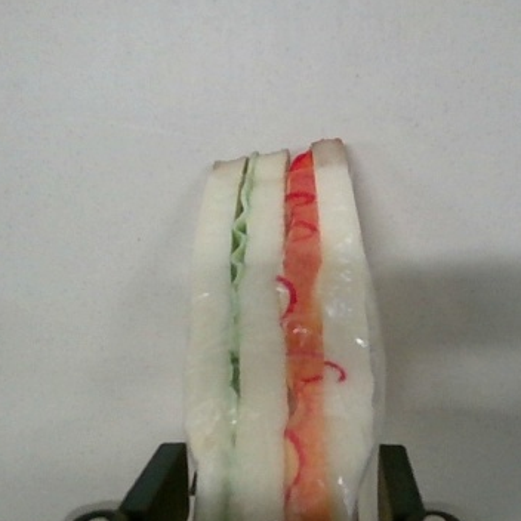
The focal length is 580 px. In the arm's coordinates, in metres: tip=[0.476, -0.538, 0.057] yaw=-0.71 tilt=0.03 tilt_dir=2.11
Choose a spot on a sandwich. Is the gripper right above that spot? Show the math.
Sandwich: at (279, 308)
Spot straight below the gripper: (285, 469)
Gap right in the picture ≈ -0.001 m
Gap up in the picture ≈ 0.047 m
Picture right, in the arm's axes = (cos(yaw), sin(yaw)) = (cos(-0.71), sin(-0.71)) = (0.758, -0.652)
Picture up, in the arm's axes = (-sin(yaw), cos(yaw)) = (0.652, 0.758)
Move = gap right × picture right + gap up × picture up = -0.001 × (0.758, -0.652) + 0.047 × (0.652, 0.758) = (0.030, 0.036) m
Target = tip + move = (0.476, -0.538) + (0.030, 0.036) = (0.506, -0.502) m
Length of the move = √(0.030² + 0.036²) = 0.047 m
Lined up (within 0.02 m)? 0.047 ≥ 0.02, so no
